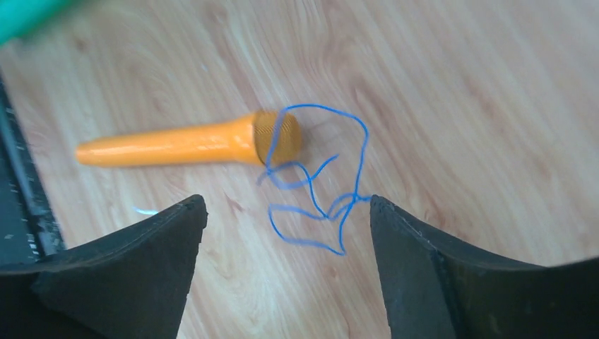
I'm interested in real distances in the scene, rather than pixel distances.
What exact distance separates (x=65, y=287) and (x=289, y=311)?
247 millimetres

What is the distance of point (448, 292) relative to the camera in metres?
0.069

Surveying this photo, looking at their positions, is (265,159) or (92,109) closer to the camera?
(265,159)

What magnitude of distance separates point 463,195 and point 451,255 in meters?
0.202

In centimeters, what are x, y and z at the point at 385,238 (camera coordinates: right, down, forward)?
(3.5, 2.8, 12.1)

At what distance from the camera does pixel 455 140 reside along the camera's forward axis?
10.02 inches

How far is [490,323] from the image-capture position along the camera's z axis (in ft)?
0.190

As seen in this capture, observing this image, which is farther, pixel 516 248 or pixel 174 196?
pixel 174 196

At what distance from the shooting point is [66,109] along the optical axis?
0.346 m

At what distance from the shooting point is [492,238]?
9.65 inches

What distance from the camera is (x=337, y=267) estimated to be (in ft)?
0.890

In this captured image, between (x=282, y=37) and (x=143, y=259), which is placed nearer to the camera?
(x=143, y=259)

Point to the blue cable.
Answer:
[355,189]

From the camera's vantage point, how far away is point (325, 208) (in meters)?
0.276

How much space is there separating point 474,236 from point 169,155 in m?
0.275

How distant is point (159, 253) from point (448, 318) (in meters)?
0.087

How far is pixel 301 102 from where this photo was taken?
0.285m

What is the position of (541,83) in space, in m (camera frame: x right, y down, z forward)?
(0.198, -0.068, 0.242)
